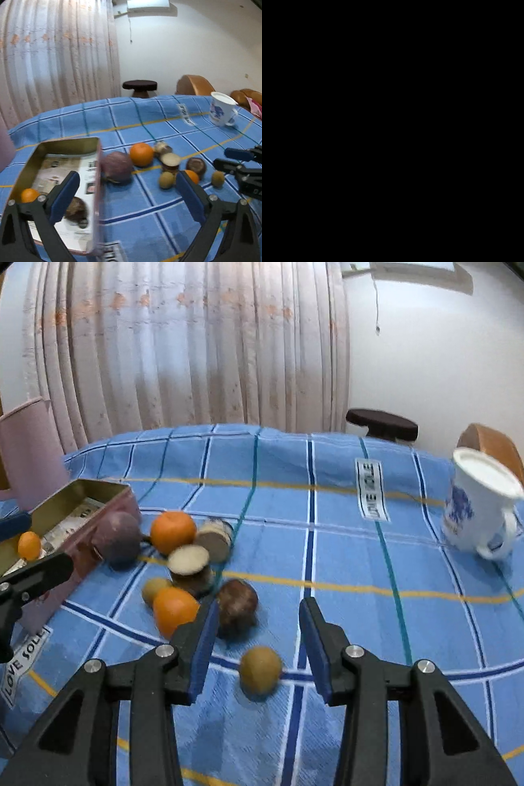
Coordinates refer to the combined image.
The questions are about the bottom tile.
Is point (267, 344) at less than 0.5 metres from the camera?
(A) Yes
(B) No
(B)
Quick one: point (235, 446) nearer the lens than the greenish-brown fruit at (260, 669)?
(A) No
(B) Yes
(A)
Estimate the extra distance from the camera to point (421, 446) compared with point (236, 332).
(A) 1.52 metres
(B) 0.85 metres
(B)
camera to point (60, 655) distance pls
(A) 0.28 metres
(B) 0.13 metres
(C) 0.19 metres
(B)
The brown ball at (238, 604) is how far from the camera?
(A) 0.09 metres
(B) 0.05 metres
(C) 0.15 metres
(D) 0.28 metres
(C)
